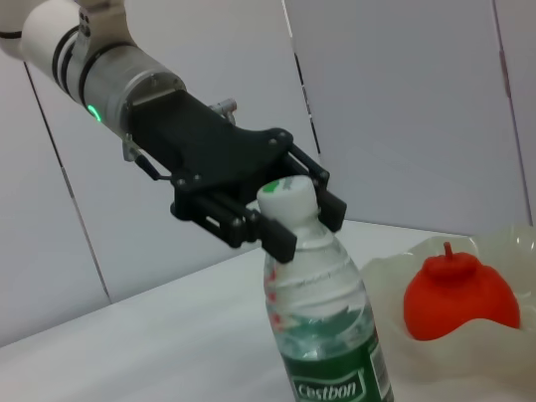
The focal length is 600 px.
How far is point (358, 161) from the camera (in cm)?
92.9
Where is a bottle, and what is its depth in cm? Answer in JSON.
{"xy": [318, 305], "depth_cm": 34.6}
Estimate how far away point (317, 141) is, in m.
1.028
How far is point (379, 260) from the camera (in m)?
0.581
